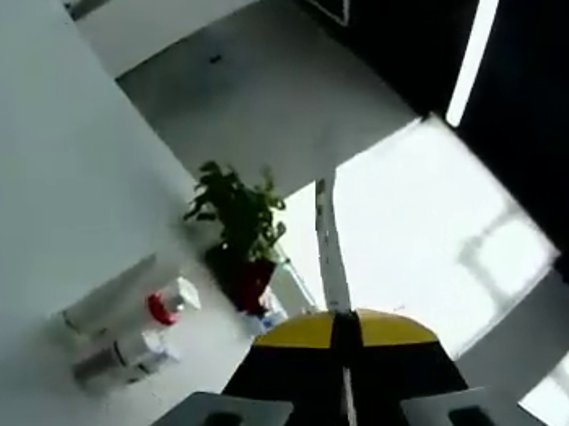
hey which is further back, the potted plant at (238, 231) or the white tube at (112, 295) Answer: the potted plant
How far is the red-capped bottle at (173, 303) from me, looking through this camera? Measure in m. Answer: approx. 0.363 m
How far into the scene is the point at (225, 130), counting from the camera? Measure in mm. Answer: approx. 3021 mm
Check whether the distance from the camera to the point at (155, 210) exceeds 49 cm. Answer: yes
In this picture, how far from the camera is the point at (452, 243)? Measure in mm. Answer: approx. 2433 mm
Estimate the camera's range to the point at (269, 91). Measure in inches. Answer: approx. 122.0 in
